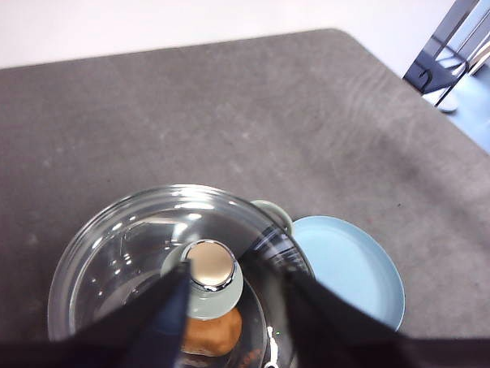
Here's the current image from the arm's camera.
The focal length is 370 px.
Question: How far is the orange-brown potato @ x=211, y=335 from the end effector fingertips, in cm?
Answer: 23 cm.

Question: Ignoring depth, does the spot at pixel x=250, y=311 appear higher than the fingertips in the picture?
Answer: No.

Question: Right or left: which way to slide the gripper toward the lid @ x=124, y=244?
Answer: Left.

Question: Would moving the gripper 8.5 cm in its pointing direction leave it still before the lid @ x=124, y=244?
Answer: Yes.

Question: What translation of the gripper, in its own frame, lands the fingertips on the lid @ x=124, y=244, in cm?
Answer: Left 11 cm, down 10 cm, forward 20 cm.

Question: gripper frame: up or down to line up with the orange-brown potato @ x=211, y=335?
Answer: Down.

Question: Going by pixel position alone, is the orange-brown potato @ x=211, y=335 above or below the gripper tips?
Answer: Below.

